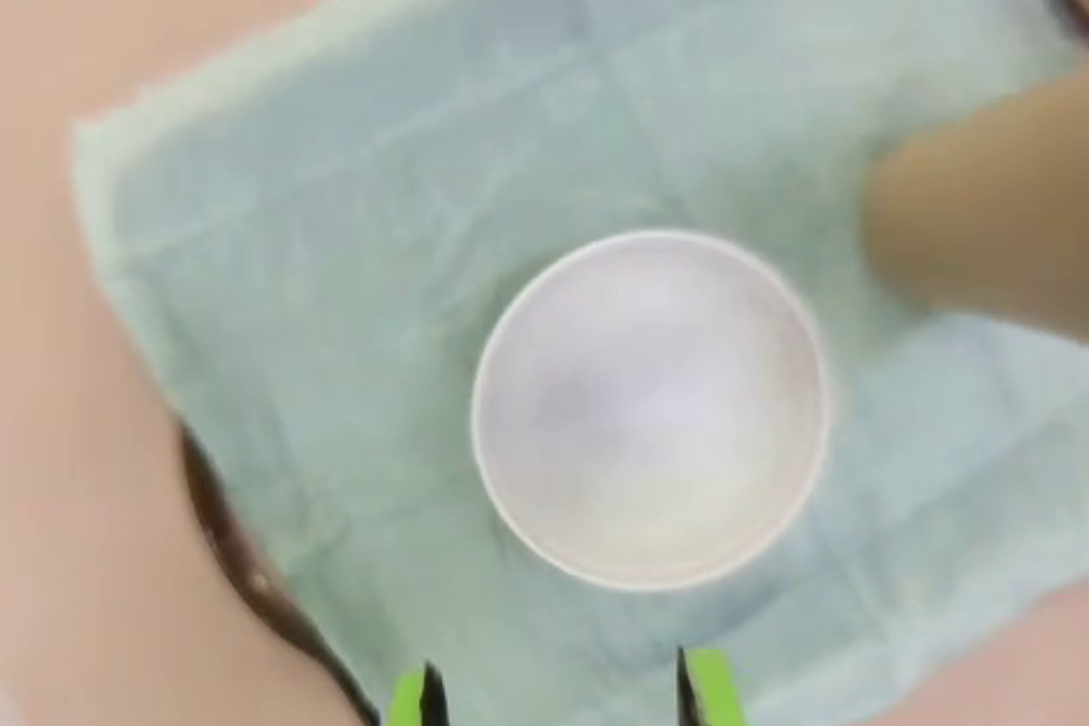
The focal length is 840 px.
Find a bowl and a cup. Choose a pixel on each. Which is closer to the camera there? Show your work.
Bowl: pixel (652, 411), depth: about 29.5 cm
Cup: pixel (1076, 202), depth: about 16.4 cm
Comparison: 16.4 < 29.5
Answer: cup
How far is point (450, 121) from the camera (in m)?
0.276
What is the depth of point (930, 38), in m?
0.293
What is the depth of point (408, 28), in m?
0.264
